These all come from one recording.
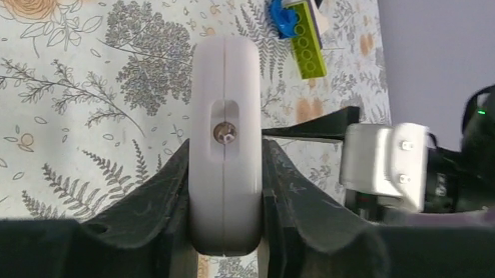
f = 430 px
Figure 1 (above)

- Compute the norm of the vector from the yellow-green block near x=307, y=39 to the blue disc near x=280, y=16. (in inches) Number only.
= 2.0
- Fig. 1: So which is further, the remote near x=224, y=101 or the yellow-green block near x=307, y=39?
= yellow-green block
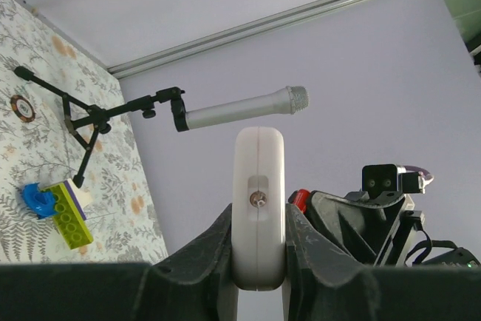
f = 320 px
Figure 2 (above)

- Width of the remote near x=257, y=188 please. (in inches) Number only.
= 0.6
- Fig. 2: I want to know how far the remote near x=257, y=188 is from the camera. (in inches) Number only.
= 4.0
